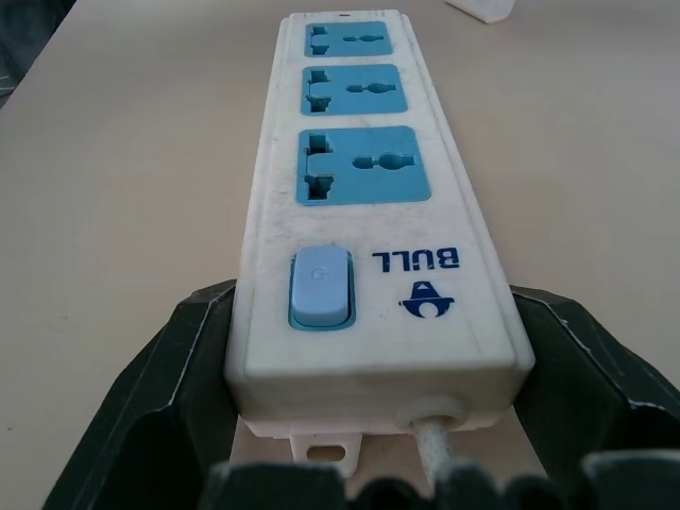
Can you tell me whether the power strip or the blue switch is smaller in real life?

blue switch

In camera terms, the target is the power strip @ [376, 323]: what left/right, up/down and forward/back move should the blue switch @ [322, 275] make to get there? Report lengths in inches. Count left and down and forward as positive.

(-0.4, +0.3, -0.2)

